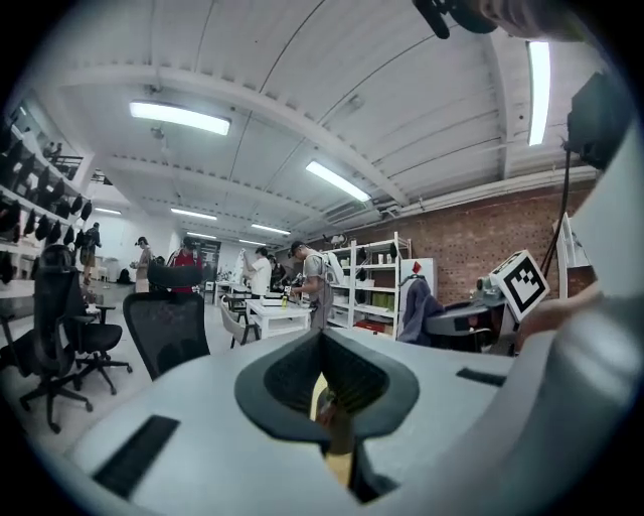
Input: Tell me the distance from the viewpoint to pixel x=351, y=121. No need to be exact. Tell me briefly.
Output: Close to 5 ft.
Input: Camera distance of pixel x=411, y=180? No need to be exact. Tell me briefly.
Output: About 8 ft.
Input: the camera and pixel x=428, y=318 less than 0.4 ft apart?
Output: no
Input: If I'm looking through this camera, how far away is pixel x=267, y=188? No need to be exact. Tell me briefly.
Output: Looks like 10 ft.
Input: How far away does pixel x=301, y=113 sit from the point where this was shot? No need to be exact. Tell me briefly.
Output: The depth is 4 ft.
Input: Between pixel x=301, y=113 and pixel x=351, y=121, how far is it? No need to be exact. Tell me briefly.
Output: ~2 ft
